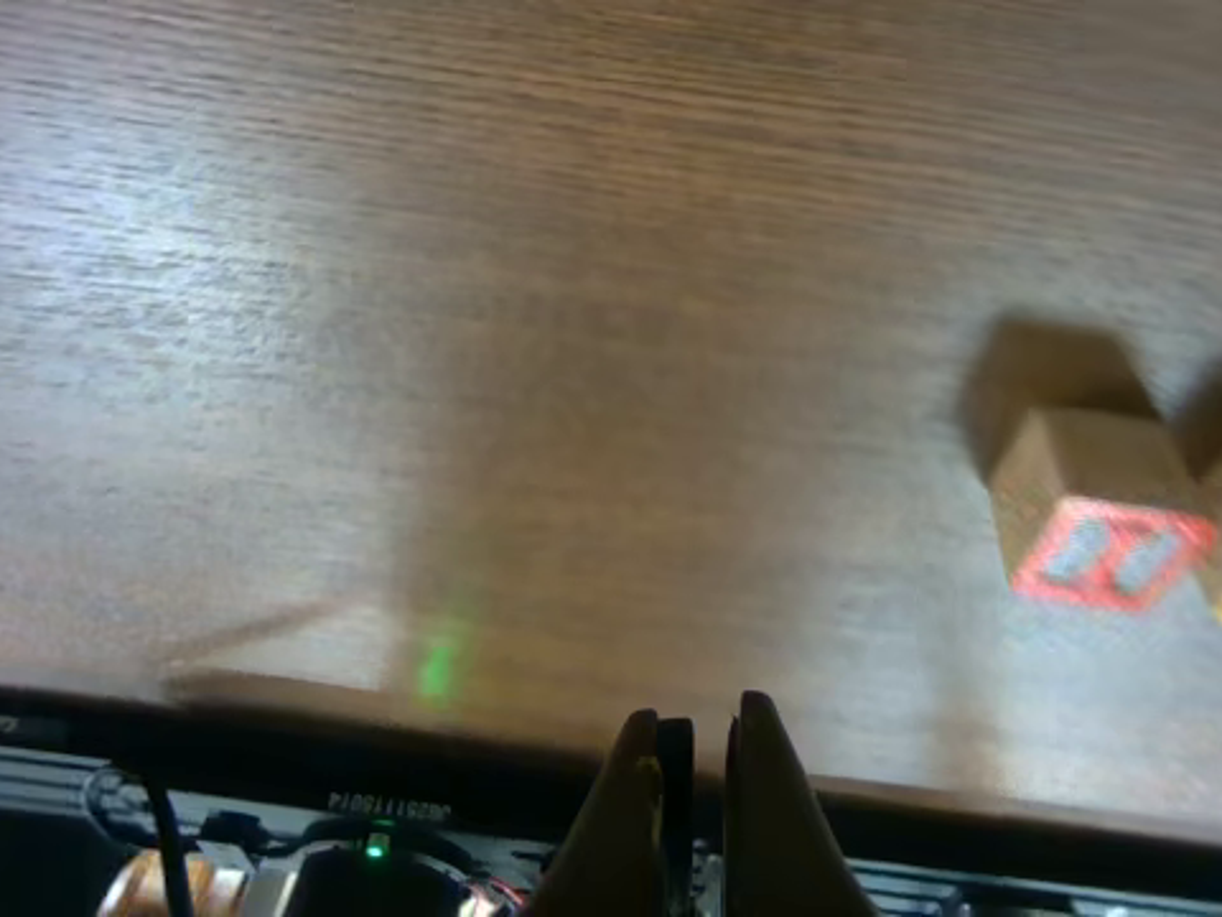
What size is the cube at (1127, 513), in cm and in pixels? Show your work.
Real size ≈ 4.4 cm
Edges: (991, 493), (1210, 526)
Size in pixels = sqrt((1210 - 991)^2 + (526 - 493)^2) = 221 px
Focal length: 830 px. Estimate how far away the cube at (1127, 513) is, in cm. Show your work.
Depth = focal length * real size / size in pixels = 830 * 4.4 / 221 = 16.5 cm
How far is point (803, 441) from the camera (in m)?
0.191
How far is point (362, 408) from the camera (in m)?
0.196
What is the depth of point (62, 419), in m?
0.208
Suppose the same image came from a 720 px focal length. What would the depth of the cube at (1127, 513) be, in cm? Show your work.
Depth = focal length * real size / size in pixels = 720 * 4.4 / 221 = 14.3 cm
